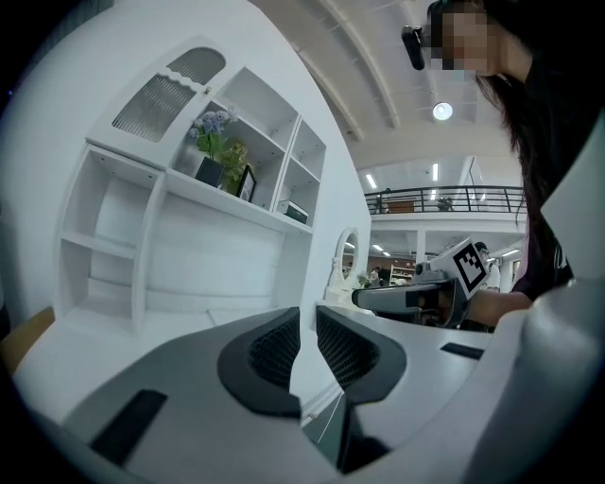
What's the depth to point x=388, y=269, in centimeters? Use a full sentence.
From where the picture was taken, point x=388, y=269 is about 643.0 cm away.

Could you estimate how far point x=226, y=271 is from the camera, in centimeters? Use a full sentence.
From where the picture was taken, point x=226, y=271 is about 66.7 cm away.

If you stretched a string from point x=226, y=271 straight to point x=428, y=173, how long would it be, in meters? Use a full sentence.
The distance from point x=226, y=271 to point x=428, y=173 is 6.920 m.

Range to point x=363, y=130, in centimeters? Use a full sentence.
Looking through the camera, point x=363, y=130 is about 414.5 cm away.

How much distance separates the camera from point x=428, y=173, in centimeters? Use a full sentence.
The z-distance from the camera to point x=428, y=173 is 423.3 cm.

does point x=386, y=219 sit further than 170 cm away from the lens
Yes

